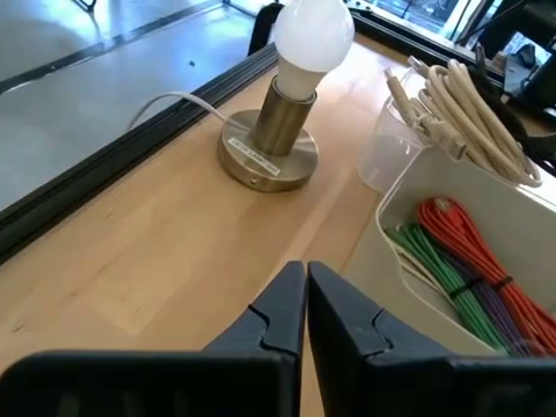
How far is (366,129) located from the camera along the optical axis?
0.460 m

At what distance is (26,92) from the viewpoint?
5.184 ft

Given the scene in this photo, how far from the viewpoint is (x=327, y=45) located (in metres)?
0.270

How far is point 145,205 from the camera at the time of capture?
0.963 feet

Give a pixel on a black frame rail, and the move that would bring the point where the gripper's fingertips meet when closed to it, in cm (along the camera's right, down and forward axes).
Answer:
(67,190), offset (-16.0, -3.3, 15.8)

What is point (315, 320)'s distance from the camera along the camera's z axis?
87mm

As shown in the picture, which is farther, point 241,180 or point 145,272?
point 241,180

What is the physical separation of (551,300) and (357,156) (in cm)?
22.1

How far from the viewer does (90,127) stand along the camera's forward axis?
1.542 metres

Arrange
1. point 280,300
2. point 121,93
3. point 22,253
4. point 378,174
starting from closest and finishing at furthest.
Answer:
point 280,300, point 22,253, point 378,174, point 121,93

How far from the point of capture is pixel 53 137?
4.771 feet

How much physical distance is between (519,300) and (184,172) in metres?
0.284

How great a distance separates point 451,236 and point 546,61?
1.526 ft

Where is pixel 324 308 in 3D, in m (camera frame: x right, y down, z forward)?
(0.010, 0.021, 0.079)

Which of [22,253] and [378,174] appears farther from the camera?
[378,174]

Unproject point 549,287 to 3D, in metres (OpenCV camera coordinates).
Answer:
(0.228, 0.067, 0.317)

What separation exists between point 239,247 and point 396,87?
0.196 meters

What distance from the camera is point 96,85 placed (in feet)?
5.729
